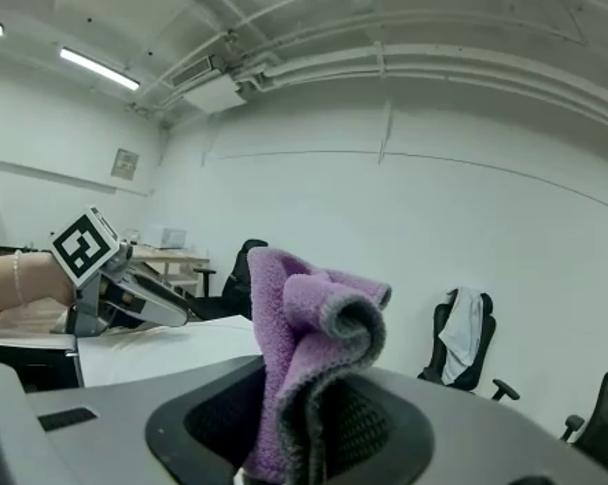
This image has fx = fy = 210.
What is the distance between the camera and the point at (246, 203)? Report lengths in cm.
The camera is 244.7 cm from the point at (246, 203).

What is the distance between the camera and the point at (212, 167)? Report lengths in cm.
The camera is 290.3 cm from the point at (212, 167).

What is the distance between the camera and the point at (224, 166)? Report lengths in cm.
The camera is 276.6 cm from the point at (224, 166).

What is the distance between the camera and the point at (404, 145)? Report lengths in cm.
The camera is 168.2 cm from the point at (404, 145).

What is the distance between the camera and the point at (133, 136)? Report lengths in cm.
The camera is 326.9 cm from the point at (133, 136).

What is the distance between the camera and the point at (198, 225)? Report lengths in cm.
The camera is 284.4 cm from the point at (198, 225).

